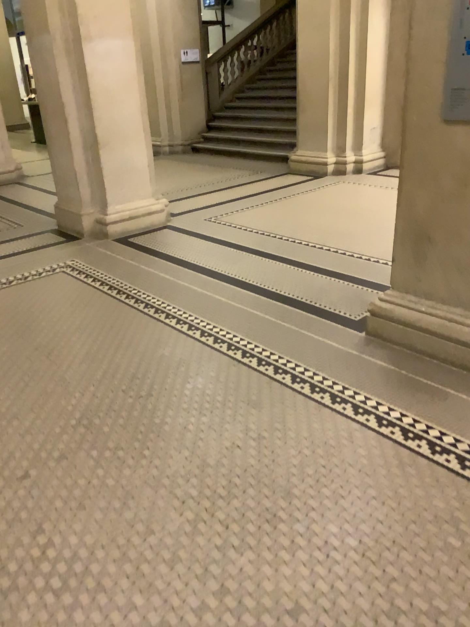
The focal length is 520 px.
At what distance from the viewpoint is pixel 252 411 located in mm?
2432

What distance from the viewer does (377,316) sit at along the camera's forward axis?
9.71 ft

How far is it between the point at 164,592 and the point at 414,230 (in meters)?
2.05

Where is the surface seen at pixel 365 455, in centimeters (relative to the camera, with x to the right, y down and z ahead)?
(53, 60, 211)

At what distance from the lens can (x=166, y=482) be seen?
203 centimetres

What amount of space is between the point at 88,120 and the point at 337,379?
3566 mm

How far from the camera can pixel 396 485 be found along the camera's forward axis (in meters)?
1.95

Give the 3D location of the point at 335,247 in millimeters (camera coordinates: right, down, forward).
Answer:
(865, -505, 4445)

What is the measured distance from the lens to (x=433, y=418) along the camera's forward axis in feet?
7.53

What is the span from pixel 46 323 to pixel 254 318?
53.8 inches

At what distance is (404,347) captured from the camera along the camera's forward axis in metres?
2.88

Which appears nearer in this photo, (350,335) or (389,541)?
(389,541)

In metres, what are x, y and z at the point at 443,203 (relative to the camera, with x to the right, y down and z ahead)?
(1.01, -0.50, 2.51)

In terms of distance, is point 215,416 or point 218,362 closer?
point 215,416

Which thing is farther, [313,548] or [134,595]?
[313,548]

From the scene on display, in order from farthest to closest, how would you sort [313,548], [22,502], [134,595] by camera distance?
[22,502] → [313,548] → [134,595]

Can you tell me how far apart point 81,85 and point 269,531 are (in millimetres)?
4285

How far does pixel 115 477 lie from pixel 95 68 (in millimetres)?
4027

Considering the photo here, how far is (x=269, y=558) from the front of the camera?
5.53 ft

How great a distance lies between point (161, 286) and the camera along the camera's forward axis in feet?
12.8

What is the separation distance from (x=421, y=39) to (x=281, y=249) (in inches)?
91.6

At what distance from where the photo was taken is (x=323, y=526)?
1.79 metres

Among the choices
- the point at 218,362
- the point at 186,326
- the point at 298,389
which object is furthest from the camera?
the point at 186,326
